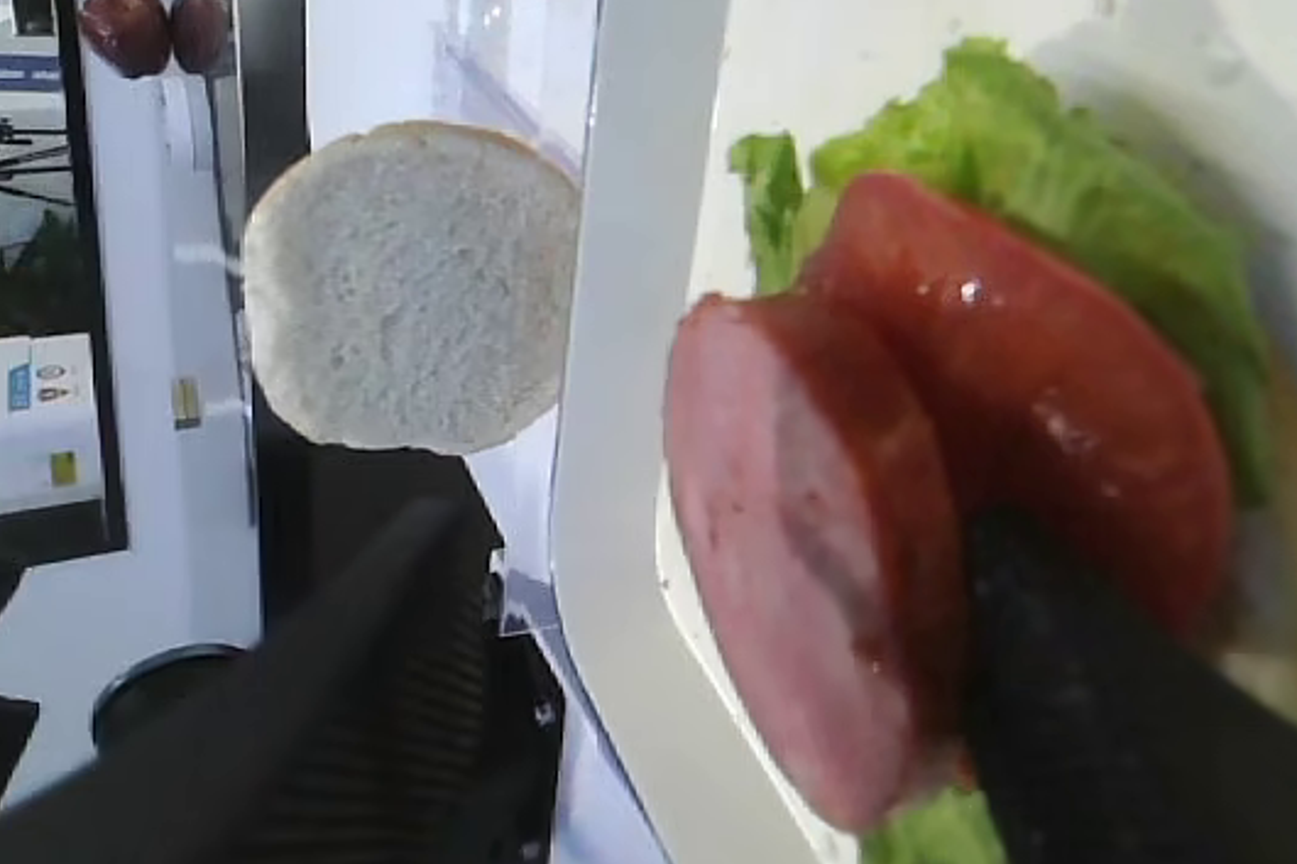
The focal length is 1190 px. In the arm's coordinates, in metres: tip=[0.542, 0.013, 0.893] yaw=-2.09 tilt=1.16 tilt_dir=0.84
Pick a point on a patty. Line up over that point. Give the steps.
Patty: at (813, 559)
Spot straight below the gripper: (805, 577)
Error right in the image ≈ 0.001 m
Error up in the image ≈ 0.002 m
Image right, in the arm's axes = (cos(yaw), sin(yaw)) = (cos(-2.09), sin(-2.09)) = (-0.496, -0.868)
Image up, in the arm's axes = (-sin(yaw), cos(yaw)) = (0.868, -0.496)
Move = error right × image right + error up × image up = 0.001 × (-0.496, -0.868) + 0.002 × (0.868, -0.496) = (0.001, -0.002) m
Target = tip + move = (0.542, 0.013) + (0.001, -0.002) = (0.543, 0.011) m
Distance to move = √(0.001² + (-0.002)²) = 0.002 m
Already lined up (within 0.02 m)? 0.002 < 0.02, so yes
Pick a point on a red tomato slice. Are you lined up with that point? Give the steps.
Red tomato slice: at (1048, 375)
Spot straight below the gripper: (805, 577)
Error right in the image ≈ 0.008 m
Error up in the image ≈ 0.021 m
Image right, in the arm's axes = (cos(yaw), sin(yaw)) = (cos(-2.09), sin(-2.09)) = (-0.496, -0.868)
Image up, in the arm's axes = (-sin(yaw), cos(yaw)) = (0.868, -0.496)
Move = error right × image right + error up × image up = 0.008 × (-0.496, -0.868) + 0.021 × (0.868, -0.496) = (0.014, -0.017) m
Target = tip + move = (0.542, 0.013) + (0.014, -0.017) = (0.556, -0.004) m
Distance to move = √(0.014² + (-0.017)²) = 0.022 m
Lined up (within 0.02 m)? 0.022 ≥ 0.02, so no
